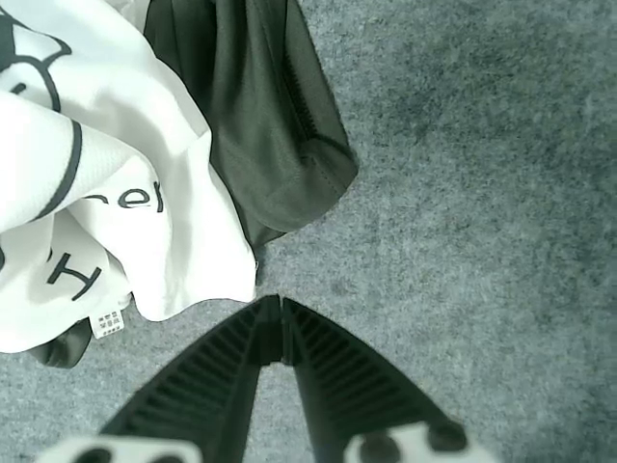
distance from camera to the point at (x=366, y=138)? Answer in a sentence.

The depth of the point at (x=366, y=138) is 17 cm.

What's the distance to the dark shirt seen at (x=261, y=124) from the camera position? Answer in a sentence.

Looking through the camera, the dark shirt seen at (x=261, y=124) is about 16 cm away.

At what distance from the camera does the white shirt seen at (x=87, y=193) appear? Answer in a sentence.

From where the picture was taken, the white shirt seen at (x=87, y=193) is about 13 cm away.

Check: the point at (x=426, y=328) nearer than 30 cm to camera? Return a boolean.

true

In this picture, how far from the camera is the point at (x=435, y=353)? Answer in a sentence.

The point at (x=435, y=353) has a depth from the camera of 19 cm.

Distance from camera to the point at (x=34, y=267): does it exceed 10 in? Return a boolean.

false

